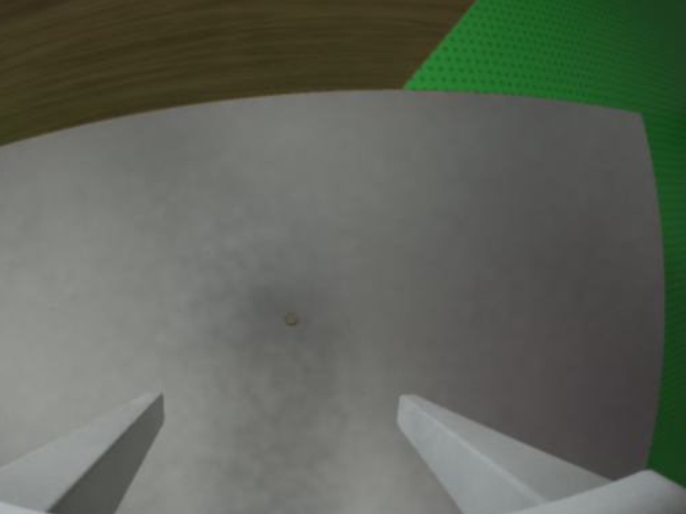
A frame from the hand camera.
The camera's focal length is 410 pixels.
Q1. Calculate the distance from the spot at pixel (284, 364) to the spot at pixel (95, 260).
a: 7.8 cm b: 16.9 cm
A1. b

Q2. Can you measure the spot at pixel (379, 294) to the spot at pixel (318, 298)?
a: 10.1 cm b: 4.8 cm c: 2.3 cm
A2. b

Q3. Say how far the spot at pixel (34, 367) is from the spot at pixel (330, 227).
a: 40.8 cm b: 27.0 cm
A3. b

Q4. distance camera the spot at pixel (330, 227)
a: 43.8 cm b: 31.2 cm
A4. b

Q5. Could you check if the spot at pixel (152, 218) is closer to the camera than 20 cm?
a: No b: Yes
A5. a

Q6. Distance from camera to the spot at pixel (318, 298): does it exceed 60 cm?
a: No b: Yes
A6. a

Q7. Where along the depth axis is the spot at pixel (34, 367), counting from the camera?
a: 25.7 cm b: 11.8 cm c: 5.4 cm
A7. a

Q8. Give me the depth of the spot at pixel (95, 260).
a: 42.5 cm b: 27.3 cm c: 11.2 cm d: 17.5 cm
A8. b

